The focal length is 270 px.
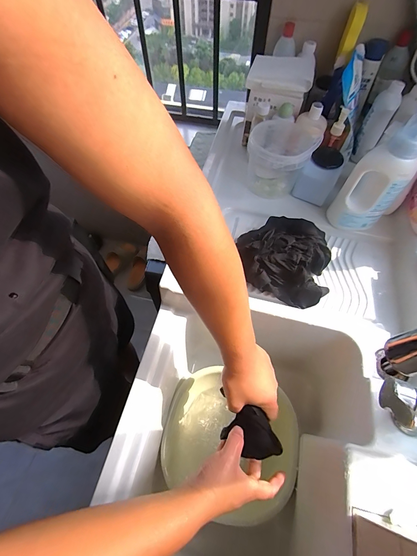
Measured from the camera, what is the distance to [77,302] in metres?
0.396

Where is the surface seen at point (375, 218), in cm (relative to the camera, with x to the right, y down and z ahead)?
(37.1, -13.2, 60.9)

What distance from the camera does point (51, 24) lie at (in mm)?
158

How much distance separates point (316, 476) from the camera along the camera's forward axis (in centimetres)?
51.7

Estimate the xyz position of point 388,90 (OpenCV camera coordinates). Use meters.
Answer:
(0.441, -0.459, 0.672)

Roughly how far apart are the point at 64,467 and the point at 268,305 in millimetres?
1462

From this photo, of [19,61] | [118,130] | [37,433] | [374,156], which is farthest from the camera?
[374,156]

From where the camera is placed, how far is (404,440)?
1.351ft

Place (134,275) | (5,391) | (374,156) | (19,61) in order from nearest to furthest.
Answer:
(19,61) → (5,391) → (374,156) → (134,275)

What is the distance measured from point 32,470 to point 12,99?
5.550ft

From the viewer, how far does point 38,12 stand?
15.0cm

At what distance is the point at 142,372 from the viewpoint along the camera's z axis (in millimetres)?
527

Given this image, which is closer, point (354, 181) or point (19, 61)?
point (19, 61)

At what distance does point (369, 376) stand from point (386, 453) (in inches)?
4.43

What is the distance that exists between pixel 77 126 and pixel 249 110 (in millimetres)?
678

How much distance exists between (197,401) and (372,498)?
39.0 cm

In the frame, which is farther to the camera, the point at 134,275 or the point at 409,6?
the point at 134,275

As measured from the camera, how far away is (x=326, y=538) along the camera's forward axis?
45.3 cm

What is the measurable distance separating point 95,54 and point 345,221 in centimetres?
59.6

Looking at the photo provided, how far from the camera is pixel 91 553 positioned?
0.873 ft

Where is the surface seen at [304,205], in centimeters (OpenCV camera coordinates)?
(24.6, -18.7, 70.4)

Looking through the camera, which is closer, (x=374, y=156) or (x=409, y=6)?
(x=374, y=156)

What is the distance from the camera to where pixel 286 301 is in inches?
21.55
